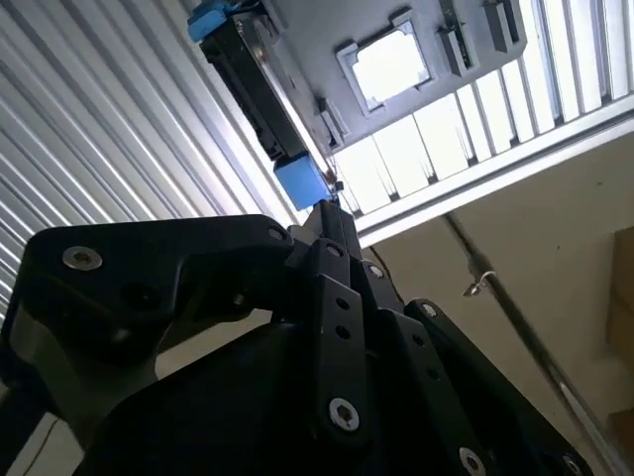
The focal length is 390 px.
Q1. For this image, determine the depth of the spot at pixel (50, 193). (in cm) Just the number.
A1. 37.2

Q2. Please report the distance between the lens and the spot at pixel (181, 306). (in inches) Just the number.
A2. 3.6

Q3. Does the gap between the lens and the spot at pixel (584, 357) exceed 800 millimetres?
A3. yes

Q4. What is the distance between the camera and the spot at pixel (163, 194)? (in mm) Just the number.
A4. 379

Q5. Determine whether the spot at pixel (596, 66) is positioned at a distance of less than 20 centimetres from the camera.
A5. no

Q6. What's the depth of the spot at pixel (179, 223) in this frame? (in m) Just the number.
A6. 0.094

